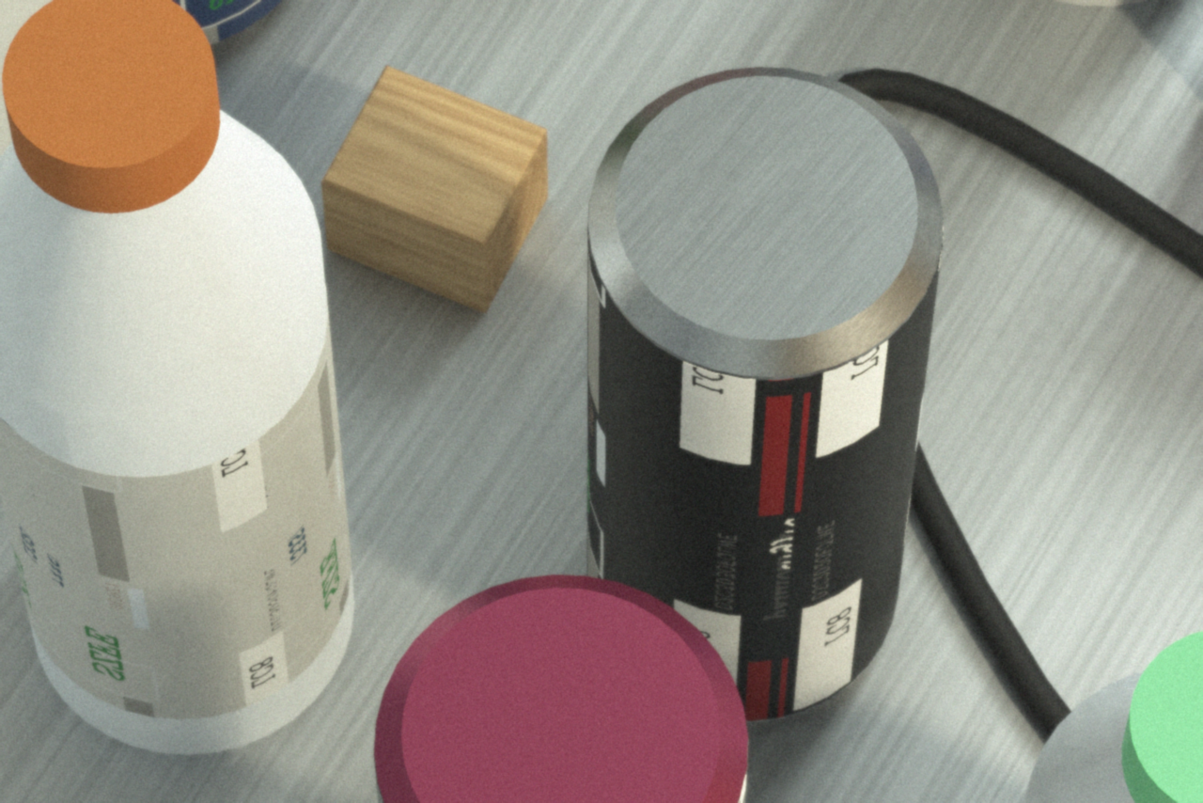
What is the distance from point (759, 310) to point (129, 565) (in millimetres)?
115

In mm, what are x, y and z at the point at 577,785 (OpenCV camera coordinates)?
(-3, 54, 725)

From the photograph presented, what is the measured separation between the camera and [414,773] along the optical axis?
0.726 metres

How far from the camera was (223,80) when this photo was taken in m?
0.933

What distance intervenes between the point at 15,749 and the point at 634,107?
16.4cm

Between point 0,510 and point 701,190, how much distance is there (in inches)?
7.06

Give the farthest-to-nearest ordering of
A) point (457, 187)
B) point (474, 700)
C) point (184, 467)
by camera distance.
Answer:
point (457, 187)
point (184, 467)
point (474, 700)

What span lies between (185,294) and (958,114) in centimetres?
21.7

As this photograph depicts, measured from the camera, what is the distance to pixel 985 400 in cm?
90.4

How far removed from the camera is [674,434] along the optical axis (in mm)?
784

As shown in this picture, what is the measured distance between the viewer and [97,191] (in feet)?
2.387

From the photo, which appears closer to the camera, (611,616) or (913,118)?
(611,616)

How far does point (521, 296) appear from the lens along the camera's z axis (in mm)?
913

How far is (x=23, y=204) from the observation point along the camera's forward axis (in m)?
0.747

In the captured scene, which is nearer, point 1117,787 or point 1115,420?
point 1117,787

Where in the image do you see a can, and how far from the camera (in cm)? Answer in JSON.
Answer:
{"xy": [760, 370], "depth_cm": 75.9}

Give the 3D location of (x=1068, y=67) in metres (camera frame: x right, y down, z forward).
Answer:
(0.084, -0.060, 0.935)

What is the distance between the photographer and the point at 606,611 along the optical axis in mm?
737
